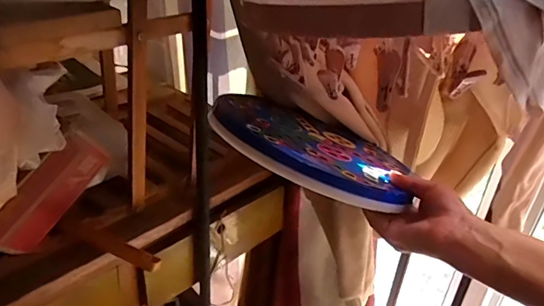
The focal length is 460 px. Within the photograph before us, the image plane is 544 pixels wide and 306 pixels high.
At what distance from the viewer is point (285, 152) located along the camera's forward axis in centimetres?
45.5

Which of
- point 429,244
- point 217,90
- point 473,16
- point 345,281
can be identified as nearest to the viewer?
point 473,16

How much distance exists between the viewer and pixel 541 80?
0.334 m

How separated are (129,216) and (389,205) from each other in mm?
430

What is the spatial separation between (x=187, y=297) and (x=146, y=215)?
1.045 feet

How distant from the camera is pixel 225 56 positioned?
1.017 meters

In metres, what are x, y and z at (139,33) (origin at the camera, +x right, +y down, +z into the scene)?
(-0.177, -0.159, 0.609)

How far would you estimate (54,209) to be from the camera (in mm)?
593

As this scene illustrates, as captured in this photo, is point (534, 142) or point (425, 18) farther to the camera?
point (534, 142)

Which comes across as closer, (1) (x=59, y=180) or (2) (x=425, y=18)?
(2) (x=425, y=18)

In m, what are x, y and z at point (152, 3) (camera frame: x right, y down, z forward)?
(-0.283, -0.354, 1.083)

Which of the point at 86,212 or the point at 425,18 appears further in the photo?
the point at 86,212

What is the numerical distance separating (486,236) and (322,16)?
0.800 ft

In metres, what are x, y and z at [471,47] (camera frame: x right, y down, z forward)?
(0.158, -0.084, 0.361)

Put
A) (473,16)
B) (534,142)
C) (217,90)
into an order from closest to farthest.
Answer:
(473,16), (534,142), (217,90)

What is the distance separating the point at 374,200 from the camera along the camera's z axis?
454 millimetres

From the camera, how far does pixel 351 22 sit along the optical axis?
337mm

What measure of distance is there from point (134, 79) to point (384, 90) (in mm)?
384

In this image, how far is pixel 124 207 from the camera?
715mm

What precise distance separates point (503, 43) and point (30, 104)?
18.07 inches

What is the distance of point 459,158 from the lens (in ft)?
2.561

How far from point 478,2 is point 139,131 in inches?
19.85

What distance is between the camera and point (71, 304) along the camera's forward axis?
0.668 metres
